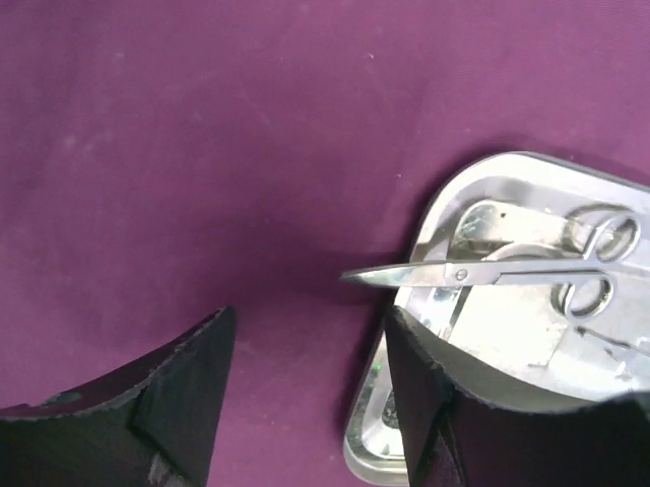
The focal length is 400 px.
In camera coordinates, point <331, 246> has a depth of 14.7 cm.
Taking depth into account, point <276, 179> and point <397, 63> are 5.4 cm apart.
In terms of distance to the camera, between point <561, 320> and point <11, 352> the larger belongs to point <561, 320>.
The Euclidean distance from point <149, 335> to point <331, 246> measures 7.5 cm.
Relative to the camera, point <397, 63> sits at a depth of 12.7 cm.
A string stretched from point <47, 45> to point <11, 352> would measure 10.3 cm.
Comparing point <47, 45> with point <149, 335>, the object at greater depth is point <149, 335>.
